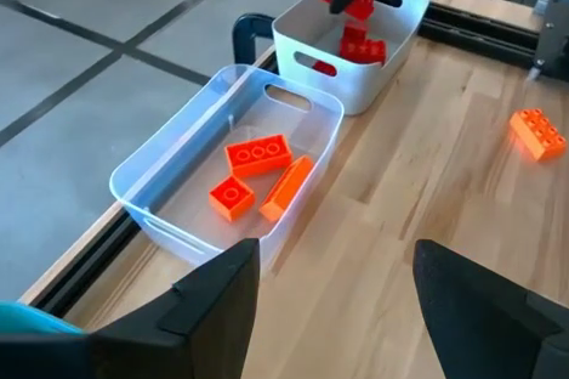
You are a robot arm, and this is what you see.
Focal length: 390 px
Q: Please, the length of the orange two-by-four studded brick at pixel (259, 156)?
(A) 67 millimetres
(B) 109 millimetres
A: A
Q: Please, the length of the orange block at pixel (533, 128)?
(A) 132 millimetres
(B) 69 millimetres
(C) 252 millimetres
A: B
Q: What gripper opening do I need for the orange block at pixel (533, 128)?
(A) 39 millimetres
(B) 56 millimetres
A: A
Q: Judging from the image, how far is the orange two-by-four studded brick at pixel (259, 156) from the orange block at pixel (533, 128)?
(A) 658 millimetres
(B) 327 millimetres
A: B
